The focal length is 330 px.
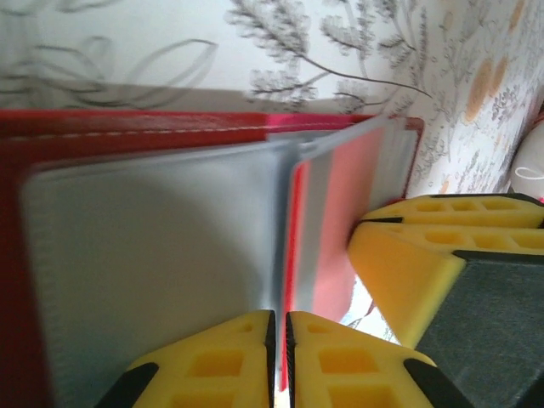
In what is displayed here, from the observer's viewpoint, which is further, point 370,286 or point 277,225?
point 370,286

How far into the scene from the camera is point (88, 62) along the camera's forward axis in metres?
0.050

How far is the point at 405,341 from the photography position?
100mm

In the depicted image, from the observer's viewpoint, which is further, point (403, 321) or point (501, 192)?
point (501, 192)

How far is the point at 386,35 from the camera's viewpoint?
0.353 ft

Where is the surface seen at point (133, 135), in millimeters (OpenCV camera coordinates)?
(-25, -12, 57)

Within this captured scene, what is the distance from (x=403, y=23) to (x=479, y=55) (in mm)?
104

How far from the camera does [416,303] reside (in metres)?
0.096

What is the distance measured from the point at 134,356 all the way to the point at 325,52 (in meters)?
0.087

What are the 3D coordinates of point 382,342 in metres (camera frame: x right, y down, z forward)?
(0.023, 0.029, 0.069)

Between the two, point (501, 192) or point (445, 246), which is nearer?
point (445, 246)

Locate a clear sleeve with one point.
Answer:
[154, 256]

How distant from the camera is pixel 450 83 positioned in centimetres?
16.7

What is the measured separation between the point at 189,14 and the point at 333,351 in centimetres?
7.1

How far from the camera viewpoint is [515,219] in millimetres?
112

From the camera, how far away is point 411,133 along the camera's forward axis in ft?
0.491

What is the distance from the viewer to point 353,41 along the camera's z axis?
0.314 ft

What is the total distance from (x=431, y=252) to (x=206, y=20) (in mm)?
80
